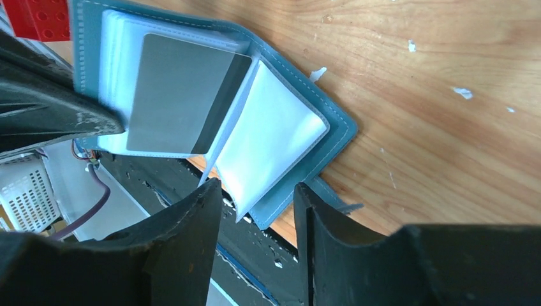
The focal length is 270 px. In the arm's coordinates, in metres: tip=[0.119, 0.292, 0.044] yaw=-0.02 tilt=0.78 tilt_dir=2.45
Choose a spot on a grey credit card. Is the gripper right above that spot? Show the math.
Grey credit card: pixel (192, 73)
Going straight down, the gripper lands at: (274, 173)
Gap right in the picture ~ -0.036 m
Gap up in the picture ~ 0.056 m
Picture right, in the arm's axes = (cos(yaw), sin(yaw)) = (cos(-0.02), sin(-0.02)) = (1.000, -0.020)
Picture up, in the arm's axes = (-sin(yaw), cos(yaw)) = (0.020, 1.000)
Move = gap right * picture right + gap up * picture up = -0.036 * (1.000, -0.020) + 0.056 * (0.020, 1.000) = (-0.035, 0.057) m
Target = tip + move = (0.119, 0.292) + (-0.035, 0.057) = (0.084, 0.349) m
Length of the move = sqrt((-0.035)**2 + 0.057**2) = 0.067 m
Lined up (within 0.02 m)? 0.067 >= 0.02, so no
